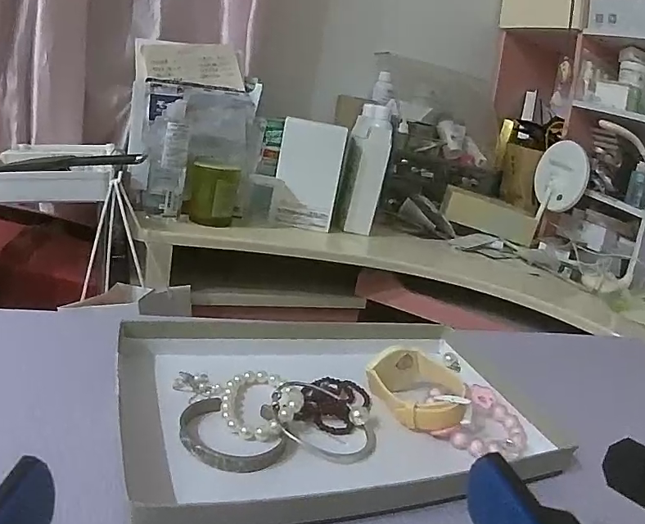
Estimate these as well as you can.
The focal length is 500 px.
> Find the depth of the spot at (233, 103). Measure in cm.
80.0 cm
> How far away does the spot at (512, 448) sit from the point where this was shot in cm?
32.4 cm
> what depth is the spot at (624, 332) at
Measure in cm.
72.5 cm
> Distance of the spot at (395, 201) from the lens in cm?
108.4 cm
